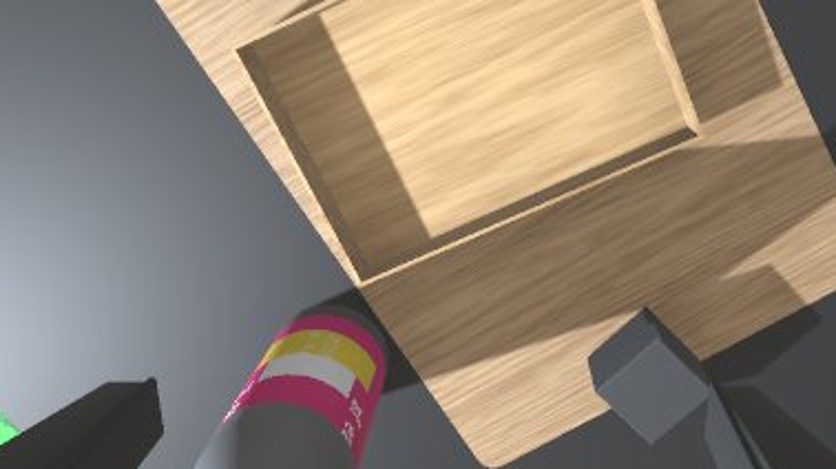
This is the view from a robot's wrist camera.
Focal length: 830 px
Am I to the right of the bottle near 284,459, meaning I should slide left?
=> yes
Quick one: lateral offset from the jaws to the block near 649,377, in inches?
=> right: 3.2 inches
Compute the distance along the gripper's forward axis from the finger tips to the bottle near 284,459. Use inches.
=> 7.1 inches
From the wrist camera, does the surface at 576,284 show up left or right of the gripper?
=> right
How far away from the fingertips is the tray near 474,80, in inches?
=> 12.8 inches
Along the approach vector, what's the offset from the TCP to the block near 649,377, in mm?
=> 282 millimetres
